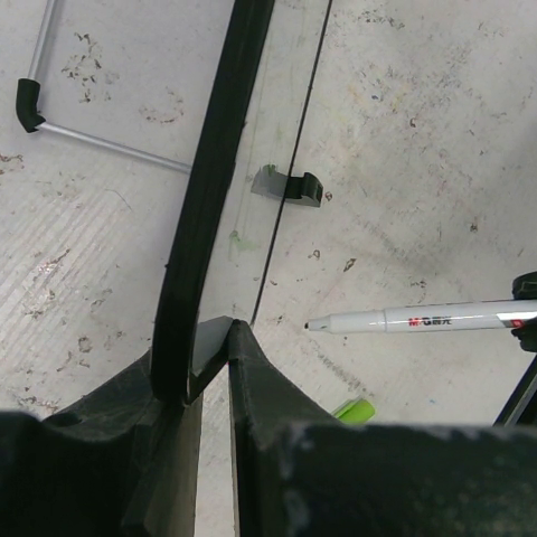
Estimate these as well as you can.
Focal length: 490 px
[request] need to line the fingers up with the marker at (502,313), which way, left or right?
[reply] right
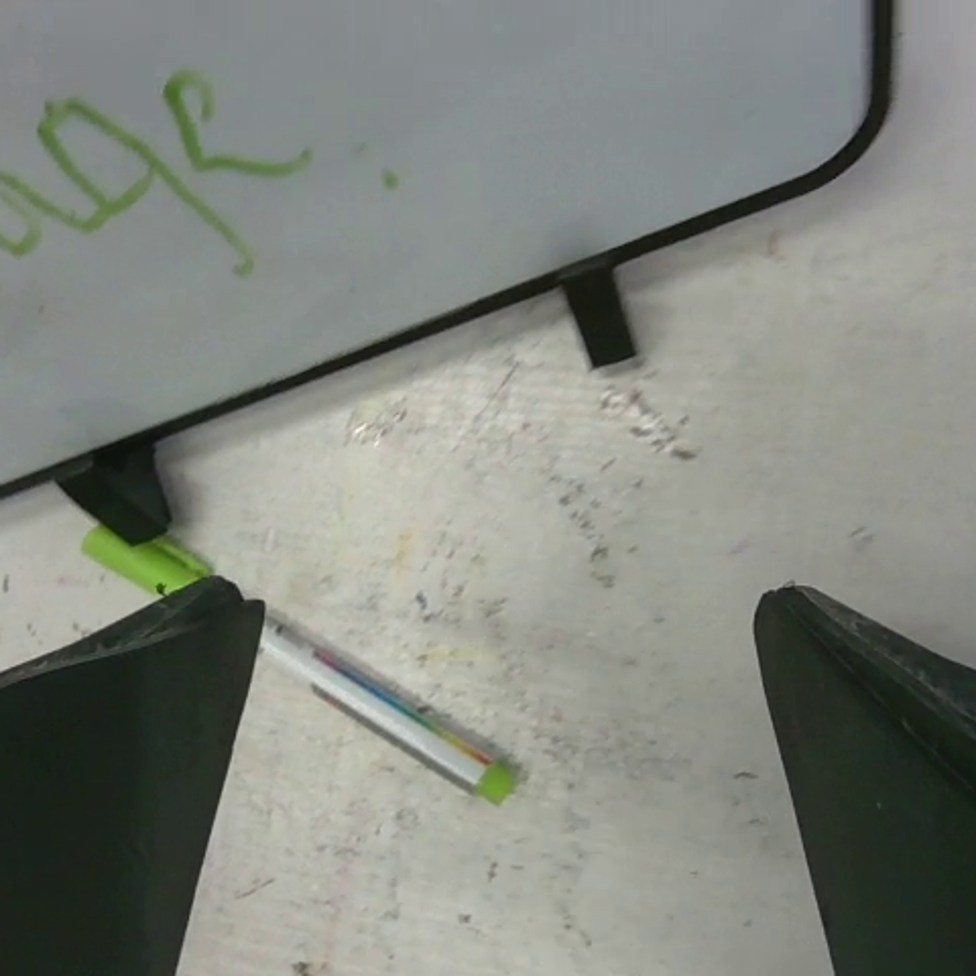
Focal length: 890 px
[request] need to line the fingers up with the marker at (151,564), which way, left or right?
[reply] left
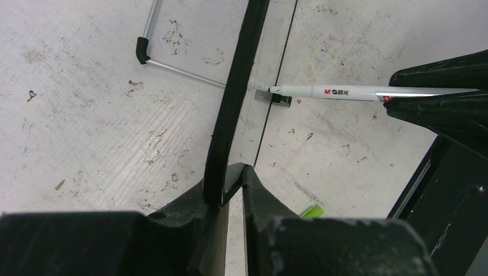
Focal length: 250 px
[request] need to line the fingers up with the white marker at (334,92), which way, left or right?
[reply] right
